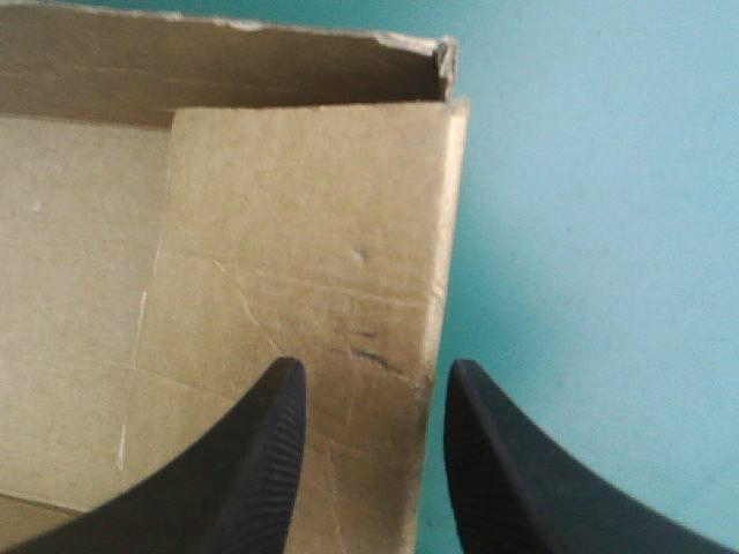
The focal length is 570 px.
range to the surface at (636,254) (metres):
0.218
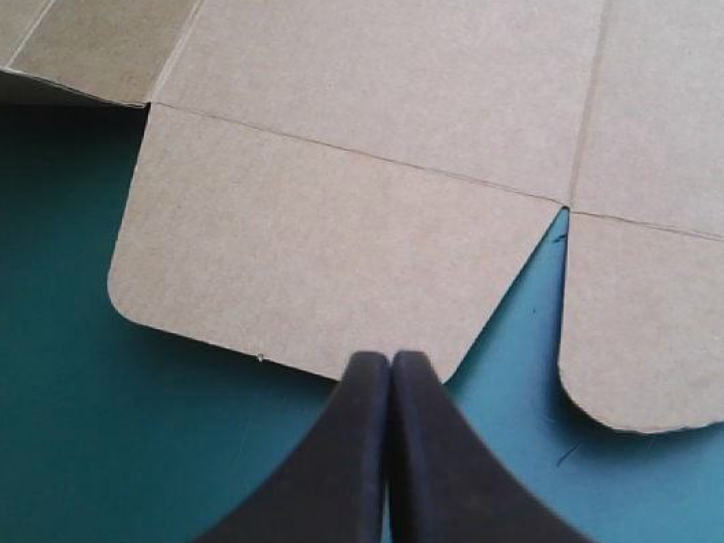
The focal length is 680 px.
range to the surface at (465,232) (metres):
0.256
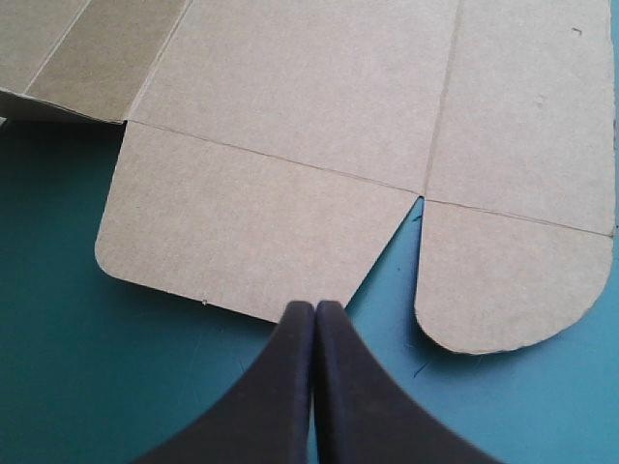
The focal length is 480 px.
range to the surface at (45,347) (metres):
0.247
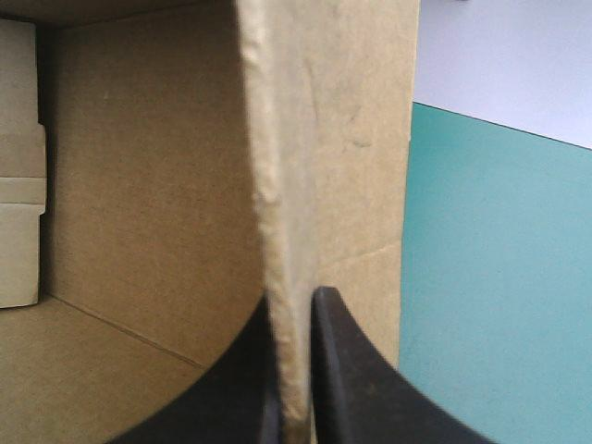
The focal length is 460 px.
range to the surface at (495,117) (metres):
0.580
